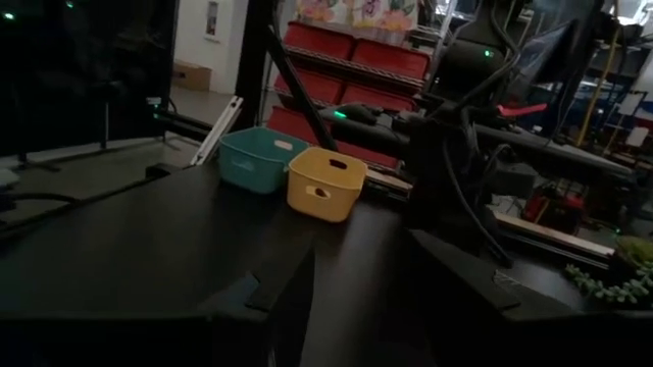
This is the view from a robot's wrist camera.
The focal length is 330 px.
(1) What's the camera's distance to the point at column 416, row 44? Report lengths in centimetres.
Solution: 230.2 cm.
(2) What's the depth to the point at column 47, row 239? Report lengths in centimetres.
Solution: 29.4 cm.
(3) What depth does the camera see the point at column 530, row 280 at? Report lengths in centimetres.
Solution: 44.4 cm.
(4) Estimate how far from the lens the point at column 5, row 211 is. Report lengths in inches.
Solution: 11.5 in.
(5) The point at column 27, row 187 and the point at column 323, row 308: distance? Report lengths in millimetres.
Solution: 2226 mm.
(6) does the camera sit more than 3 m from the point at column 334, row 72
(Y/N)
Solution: N.
